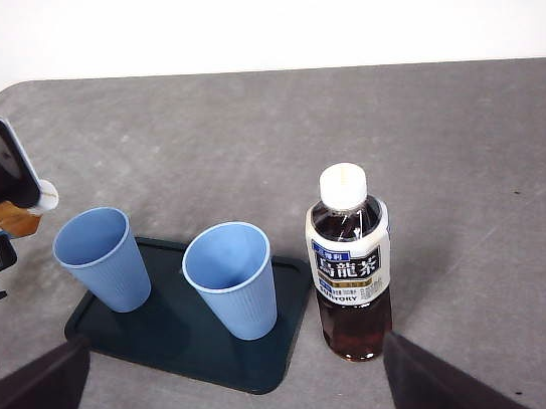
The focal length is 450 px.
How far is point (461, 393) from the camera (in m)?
0.087
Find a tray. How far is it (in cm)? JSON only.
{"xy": [173, 334], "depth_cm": 49.7}
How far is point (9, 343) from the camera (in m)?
0.546
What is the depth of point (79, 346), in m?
0.116
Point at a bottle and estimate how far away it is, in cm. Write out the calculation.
Pixel: (347, 225)
Edges: (310, 263), (389, 261)
Apparent size = √((389 - 310)² + (263 - 261)²) = 79 px
Real size ≈ 5.8 cm
Distance = focal length × real size / apparent size = 450 × 5.8 / 79 = 33.0 cm
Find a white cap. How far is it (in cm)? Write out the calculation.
Pixel: (343, 181)
Edges: (343, 163), (343, 210)
Apparent size = 210 - 163 = 47 px
Real size ≈ 3.3 cm
Distance = focal length × real size / apparent size = 450 × 3.3 / 47 = 31.6 cm
